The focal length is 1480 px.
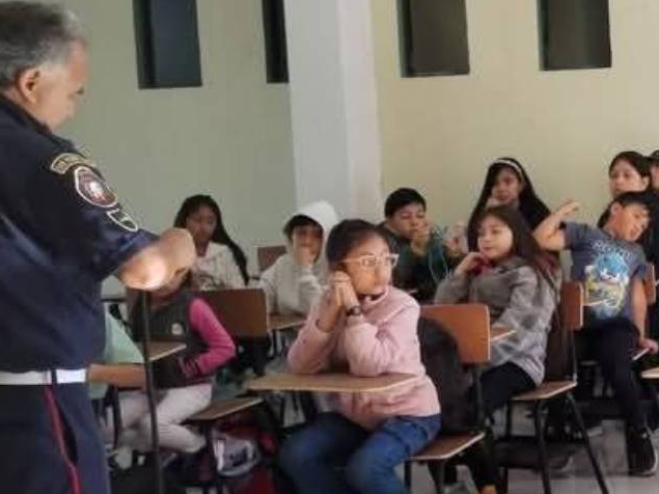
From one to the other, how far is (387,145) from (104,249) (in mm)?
6019

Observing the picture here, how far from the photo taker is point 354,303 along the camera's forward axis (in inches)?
166

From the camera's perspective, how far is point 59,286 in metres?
2.61

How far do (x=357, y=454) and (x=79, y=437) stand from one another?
155 cm

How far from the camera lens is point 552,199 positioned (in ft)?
26.7

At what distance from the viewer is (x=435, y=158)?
8.37 meters

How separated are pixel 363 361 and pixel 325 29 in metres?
4.03

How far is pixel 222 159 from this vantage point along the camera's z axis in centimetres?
882

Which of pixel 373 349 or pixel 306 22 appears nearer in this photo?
pixel 373 349

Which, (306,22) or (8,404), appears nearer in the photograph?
(8,404)

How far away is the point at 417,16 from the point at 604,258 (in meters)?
3.06

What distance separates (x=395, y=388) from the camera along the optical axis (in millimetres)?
4117

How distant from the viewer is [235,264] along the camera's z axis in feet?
23.4

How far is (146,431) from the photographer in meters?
4.82

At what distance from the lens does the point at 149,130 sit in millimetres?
8957

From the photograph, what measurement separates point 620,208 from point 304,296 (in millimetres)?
1368

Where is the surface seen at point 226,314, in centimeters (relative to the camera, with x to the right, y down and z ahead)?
(-37, 24, 533)

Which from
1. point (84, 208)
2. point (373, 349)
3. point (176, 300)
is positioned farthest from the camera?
point (176, 300)

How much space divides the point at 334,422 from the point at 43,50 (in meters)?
1.96

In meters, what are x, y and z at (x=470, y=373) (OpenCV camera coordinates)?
(0.44, 0.39, 4.59)

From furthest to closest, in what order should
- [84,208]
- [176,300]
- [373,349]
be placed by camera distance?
[176,300] → [373,349] → [84,208]

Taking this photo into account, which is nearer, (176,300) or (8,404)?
(8,404)

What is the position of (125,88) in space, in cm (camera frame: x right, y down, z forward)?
(-123, -95, 896)
